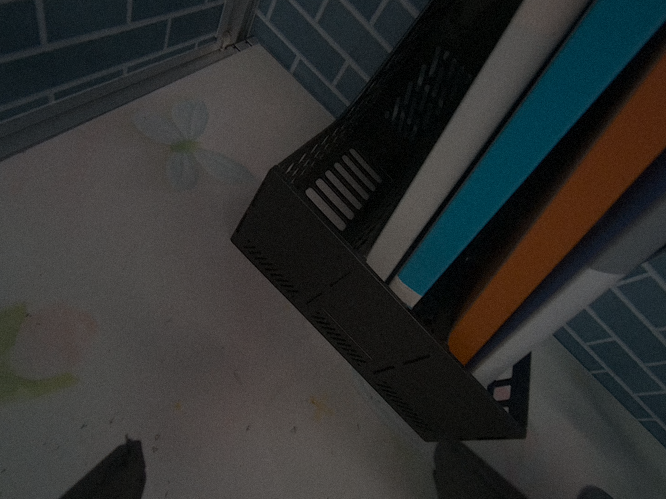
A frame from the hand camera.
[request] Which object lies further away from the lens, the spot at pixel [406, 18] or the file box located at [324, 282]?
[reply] spot at pixel [406, 18]
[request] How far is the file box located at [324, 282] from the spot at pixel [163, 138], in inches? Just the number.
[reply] 7.9
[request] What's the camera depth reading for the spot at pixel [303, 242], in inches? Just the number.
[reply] 9.1
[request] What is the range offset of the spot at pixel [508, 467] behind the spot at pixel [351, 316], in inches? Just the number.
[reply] 3.8
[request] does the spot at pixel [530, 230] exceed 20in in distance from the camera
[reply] Nope.
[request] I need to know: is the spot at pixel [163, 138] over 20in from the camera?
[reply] Nope.
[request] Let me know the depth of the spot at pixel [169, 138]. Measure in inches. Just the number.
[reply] 11.2
